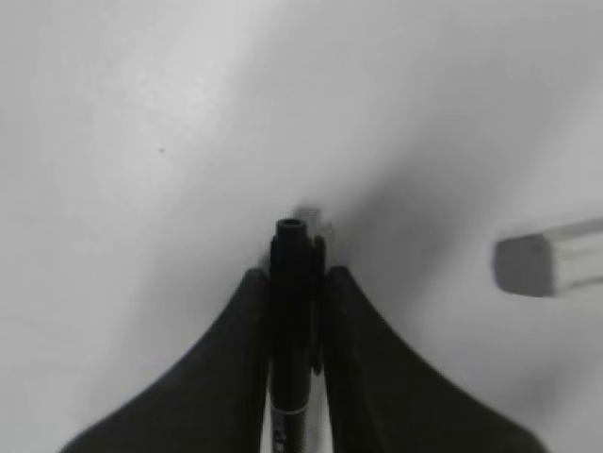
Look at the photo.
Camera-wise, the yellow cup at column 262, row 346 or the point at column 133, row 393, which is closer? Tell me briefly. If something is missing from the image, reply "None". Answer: None
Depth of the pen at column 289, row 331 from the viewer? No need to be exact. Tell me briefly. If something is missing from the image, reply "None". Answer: 11 cm, roughly.
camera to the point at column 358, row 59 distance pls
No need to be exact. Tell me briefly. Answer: Its depth is about 12 cm.
